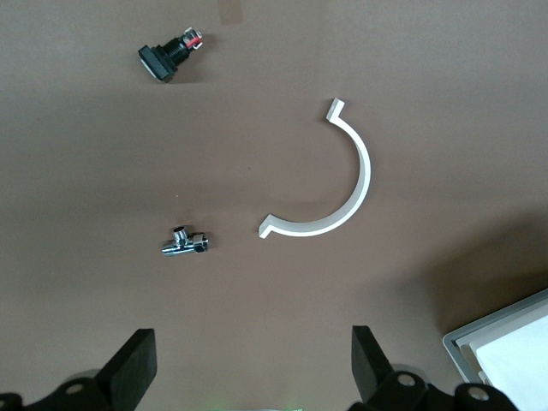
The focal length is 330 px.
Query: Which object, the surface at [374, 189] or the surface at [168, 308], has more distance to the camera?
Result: surface at [168, 308]
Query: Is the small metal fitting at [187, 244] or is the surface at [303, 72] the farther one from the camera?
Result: small metal fitting at [187, 244]
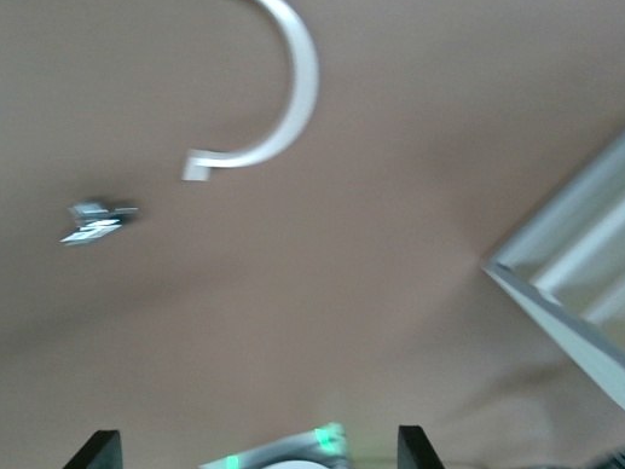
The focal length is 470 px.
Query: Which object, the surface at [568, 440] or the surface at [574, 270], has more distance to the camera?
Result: surface at [568, 440]
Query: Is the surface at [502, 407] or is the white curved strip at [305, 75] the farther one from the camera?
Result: surface at [502, 407]
